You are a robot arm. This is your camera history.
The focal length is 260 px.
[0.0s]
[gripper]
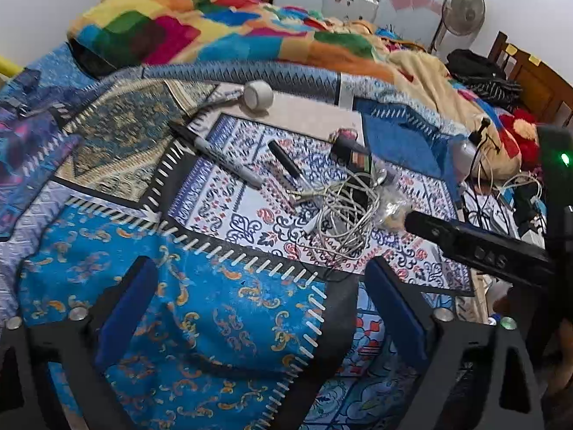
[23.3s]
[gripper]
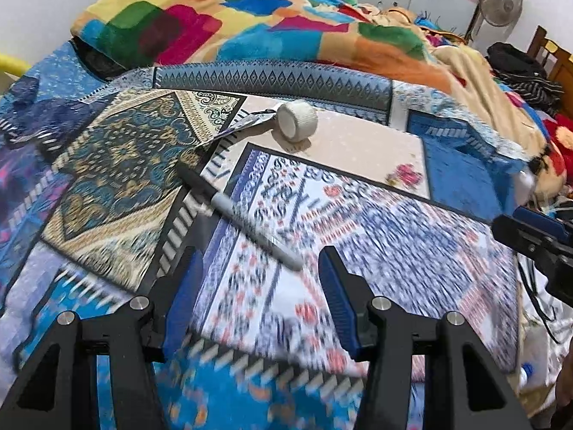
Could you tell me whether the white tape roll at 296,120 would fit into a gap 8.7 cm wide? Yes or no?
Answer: Yes
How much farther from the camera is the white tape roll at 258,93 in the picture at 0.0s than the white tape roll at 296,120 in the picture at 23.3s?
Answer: 7.8 cm
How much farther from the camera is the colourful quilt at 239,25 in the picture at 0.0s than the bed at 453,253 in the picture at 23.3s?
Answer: 37.0 cm
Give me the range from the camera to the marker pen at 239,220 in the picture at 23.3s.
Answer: Roughly 18.8 cm
